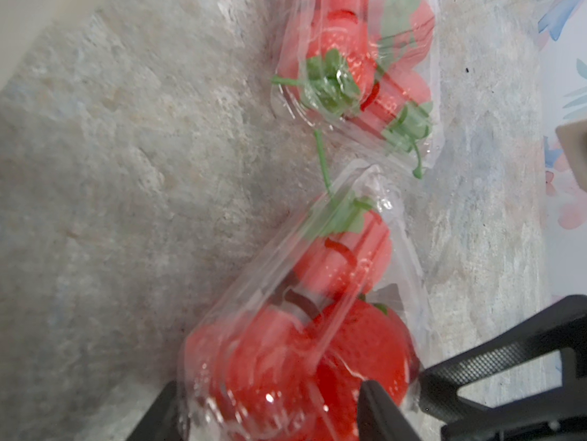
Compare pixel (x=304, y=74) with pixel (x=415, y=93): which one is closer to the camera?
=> Pixel (x=304, y=74).
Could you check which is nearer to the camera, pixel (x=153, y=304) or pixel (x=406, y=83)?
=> Pixel (x=153, y=304).
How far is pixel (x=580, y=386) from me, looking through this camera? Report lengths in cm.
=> 11.9 cm.
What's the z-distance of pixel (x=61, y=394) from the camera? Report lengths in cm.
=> 9.4 cm.
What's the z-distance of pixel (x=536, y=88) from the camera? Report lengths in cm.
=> 54.7 cm.
